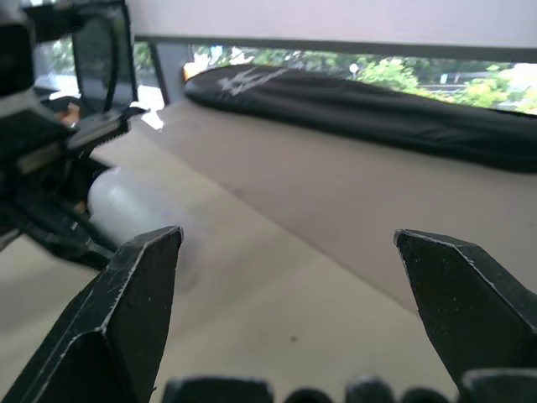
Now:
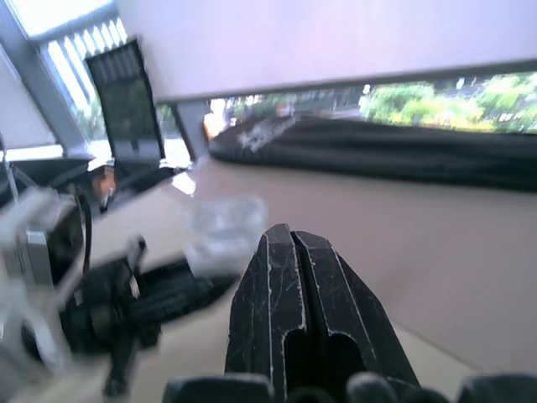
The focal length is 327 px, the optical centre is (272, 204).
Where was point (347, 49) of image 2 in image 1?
[348, 8]
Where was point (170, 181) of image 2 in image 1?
[139, 117]
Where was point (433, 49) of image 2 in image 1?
[436, 21]
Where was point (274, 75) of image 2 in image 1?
[266, 26]
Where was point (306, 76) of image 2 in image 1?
[300, 33]
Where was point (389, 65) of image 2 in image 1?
[388, 33]
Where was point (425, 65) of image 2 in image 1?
[425, 39]
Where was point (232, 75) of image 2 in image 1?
[221, 19]
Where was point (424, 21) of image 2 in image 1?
out of view
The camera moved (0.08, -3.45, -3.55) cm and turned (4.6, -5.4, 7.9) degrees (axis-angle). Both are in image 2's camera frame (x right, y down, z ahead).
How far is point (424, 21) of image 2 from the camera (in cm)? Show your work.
Match in image 1: out of view, so can't triangulate
Estimated depth ~ 67.6 cm
